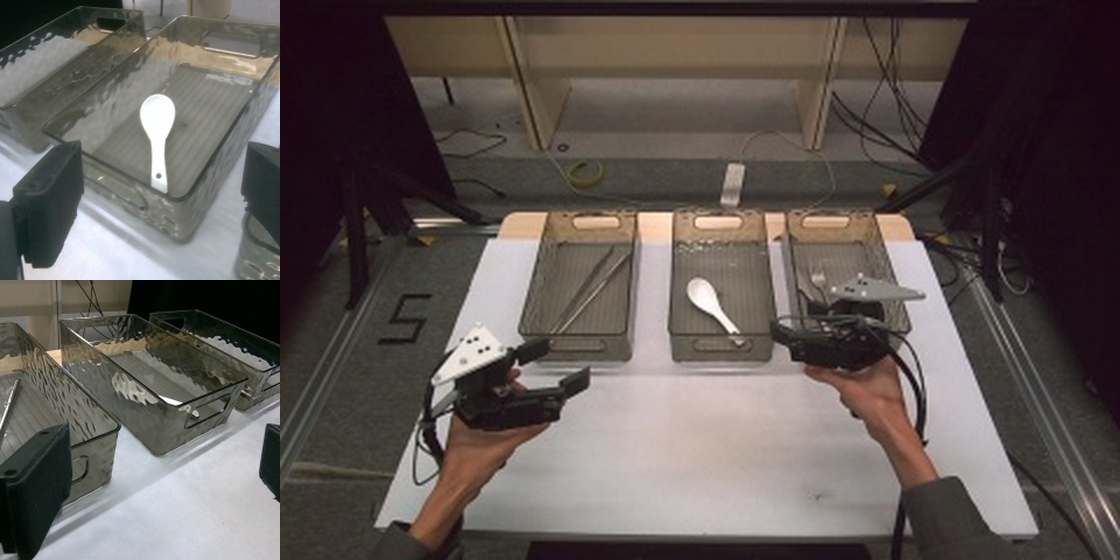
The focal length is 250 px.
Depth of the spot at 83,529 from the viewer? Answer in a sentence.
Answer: Its depth is about 223 millimetres.
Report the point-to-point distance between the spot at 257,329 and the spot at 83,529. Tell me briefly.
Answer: Somewhere around 962 millimetres.
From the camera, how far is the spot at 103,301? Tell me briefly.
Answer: Estimated at 1574 millimetres.
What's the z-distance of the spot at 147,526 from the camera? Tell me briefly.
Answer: 234 millimetres.
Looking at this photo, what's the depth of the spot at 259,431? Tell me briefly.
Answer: Close to 379 millimetres.
